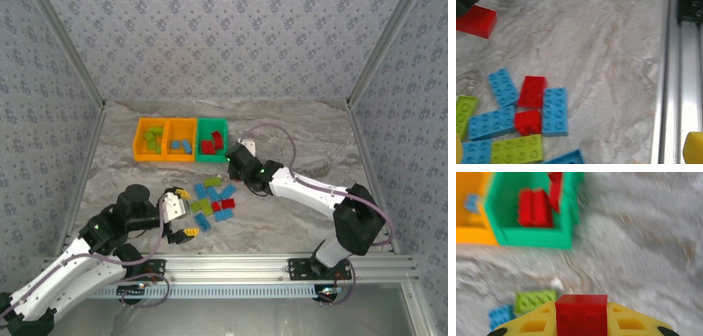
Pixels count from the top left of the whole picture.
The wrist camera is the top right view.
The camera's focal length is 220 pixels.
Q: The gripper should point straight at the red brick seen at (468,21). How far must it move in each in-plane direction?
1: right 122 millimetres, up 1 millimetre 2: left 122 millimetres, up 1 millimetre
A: 2
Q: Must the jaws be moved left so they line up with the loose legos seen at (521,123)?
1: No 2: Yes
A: 2
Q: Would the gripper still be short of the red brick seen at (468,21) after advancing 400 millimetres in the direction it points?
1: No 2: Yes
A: 1
